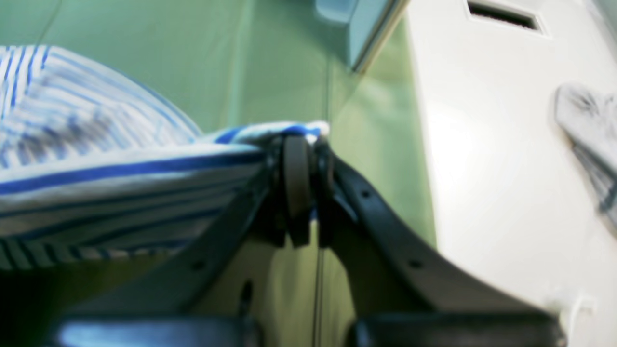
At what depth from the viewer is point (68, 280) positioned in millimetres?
242

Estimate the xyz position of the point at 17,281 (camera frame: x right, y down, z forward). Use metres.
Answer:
(-0.266, 0.098, 0.235)

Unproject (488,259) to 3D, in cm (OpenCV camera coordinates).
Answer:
(25.3, 12.1, 37.1)

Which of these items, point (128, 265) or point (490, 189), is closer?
point (128, 265)

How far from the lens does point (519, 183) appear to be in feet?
1.415

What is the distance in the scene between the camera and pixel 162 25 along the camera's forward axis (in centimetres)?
37.8

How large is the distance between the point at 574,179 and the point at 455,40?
0.339 meters

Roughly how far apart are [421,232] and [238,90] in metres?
0.318

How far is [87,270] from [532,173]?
2.058ft

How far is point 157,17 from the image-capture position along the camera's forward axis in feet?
1.246

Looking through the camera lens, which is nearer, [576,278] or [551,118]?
[576,278]

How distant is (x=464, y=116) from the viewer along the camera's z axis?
0.452 m

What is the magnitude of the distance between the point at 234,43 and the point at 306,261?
33.1cm

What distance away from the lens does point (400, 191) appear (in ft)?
1.214

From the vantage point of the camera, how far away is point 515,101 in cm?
50.6

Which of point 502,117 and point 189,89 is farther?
point 502,117

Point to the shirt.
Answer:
(97,159)

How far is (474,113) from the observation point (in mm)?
463
